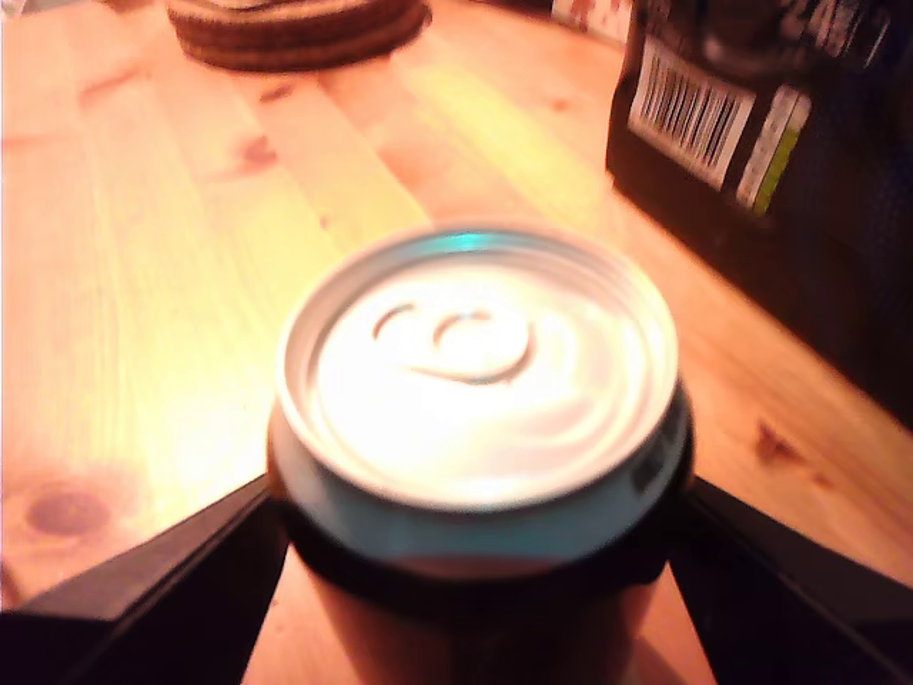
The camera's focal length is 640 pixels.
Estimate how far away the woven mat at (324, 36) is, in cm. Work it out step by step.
Actual span ≈ 16.6 cm
Edge pixels: (177, 36), (415, 36)
Span in the image = 415 - 177 = 238 px
Distance = focal length × actual span / span in the image = 640 × 16.6 / 238 = 44.6 cm
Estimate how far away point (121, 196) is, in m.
0.33
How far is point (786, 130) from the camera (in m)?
0.21
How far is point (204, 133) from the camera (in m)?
0.38
